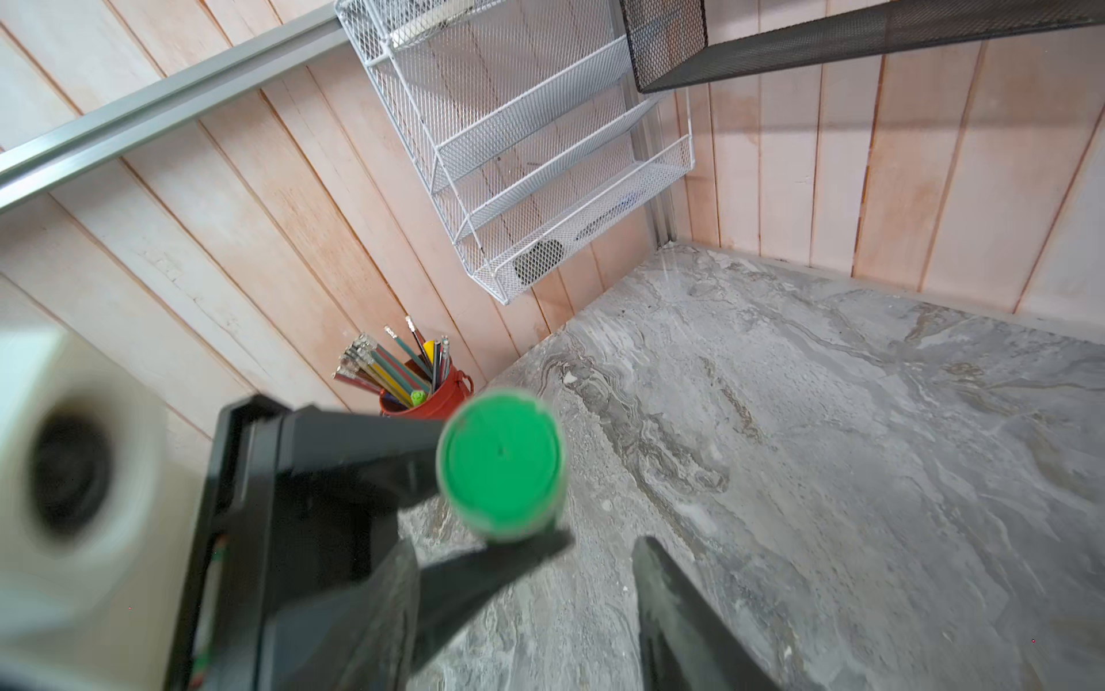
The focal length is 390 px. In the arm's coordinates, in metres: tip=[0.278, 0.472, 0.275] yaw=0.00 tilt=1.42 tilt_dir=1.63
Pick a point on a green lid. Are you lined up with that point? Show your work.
Green lid: pixel (527, 478)
Going straight down, the gripper lands at: (539, 569)
Gap right in the image ≈ 0.005 m (measured parallel to the ground, though from here the point appears left of the landing spot)
Gap up in the image ≈ 0.011 m
Image right, in the arm's axes = (cos(yaw), sin(yaw)) = (cos(0.00), sin(0.00)) = (1.000, 0.000)
Image up, in the arm's axes = (-sin(yaw), cos(yaw)) = (0.000, 1.000)
Move = gap right × image right + gap up × image up = 0.005 × (1.000, 0.000) + 0.011 × (0.000, 1.000) = (0.005, 0.011) m
Target = tip + move = (0.278, 0.472) + (0.005, 0.011) = (0.283, 0.483) m
Length of the move = √(0.005² + 0.011²) = 0.012 m
Lined up (within 0.02 m)? 0.012 < 0.02, so yes
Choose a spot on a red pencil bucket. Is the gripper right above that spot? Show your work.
Red pencil bucket: pixel (454, 392)
Going straight down, the gripper lands at: (539, 569)
Gap right in the image ≈ -0.163 m
Gap up in the image ≈ 0.280 m
Image right, in the arm's axes = (cos(yaw), sin(yaw)) = (cos(0.00), sin(0.00)) = (1.000, 0.000)
Image up, in the arm's axes = (-sin(yaw), cos(yaw)) = (0.000, 1.000)
Move = gap right × image right + gap up × image up = -0.163 × (1.000, 0.000) + 0.280 × (0.000, 1.000) = (-0.163, 0.280) m
Target = tip + move = (0.278, 0.472) + (-0.163, 0.280) = (0.115, 0.752) m
Length of the move = √((-0.163)² + 0.280²) = 0.324 m
Lined up (within 0.02 m)? 0.324 ≥ 0.02, so no
